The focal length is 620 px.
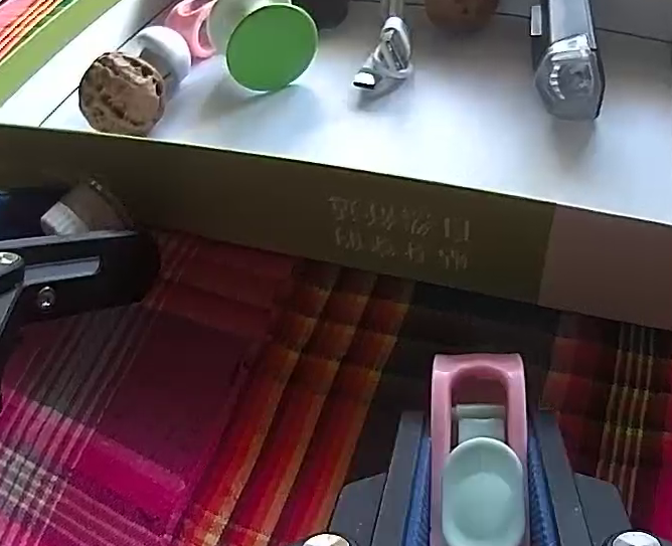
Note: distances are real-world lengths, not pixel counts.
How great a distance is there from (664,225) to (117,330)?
136mm

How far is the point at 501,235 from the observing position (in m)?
0.128

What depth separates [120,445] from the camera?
0.138 meters

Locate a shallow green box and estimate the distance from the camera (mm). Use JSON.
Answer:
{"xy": [436, 233], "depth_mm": 135}

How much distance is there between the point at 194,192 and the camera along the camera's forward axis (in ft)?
0.510

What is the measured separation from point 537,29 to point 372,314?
11.4cm

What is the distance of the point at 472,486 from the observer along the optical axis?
0.098 meters

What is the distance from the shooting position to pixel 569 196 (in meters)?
0.164

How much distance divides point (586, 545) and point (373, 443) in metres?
0.061

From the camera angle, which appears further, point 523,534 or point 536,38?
point 536,38

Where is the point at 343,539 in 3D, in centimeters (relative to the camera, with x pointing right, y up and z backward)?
(0.0, -3.7, -8.2)

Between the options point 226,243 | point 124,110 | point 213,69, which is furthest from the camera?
point 213,69

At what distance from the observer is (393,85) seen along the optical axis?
0.208 meters

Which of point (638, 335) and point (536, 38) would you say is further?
point (536, 38)

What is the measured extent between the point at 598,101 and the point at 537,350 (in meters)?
0.090

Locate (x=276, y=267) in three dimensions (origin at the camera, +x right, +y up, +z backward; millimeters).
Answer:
(-16, 1, -164)

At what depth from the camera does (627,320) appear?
0.438 ft

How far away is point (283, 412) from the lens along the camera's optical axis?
0.137 metres
